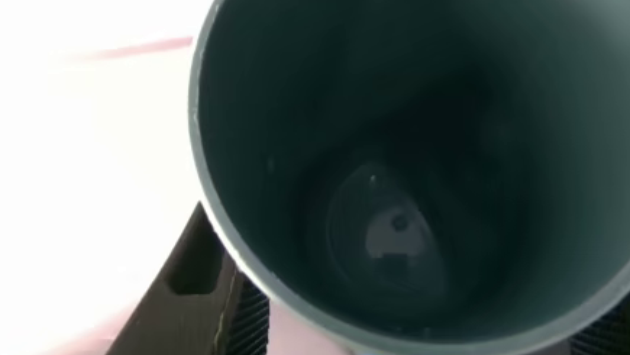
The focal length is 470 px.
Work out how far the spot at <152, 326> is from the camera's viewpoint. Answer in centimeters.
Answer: Looks like 8.0 centimeters.
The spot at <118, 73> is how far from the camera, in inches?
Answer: About 15.8 inches from the camera.
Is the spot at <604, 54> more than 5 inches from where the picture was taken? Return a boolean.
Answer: false
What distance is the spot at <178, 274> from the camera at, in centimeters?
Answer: 9.0 centimeters.
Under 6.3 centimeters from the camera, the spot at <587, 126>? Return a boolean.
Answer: false
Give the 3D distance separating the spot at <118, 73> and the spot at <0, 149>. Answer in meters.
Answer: Roughly 0.109 meters.
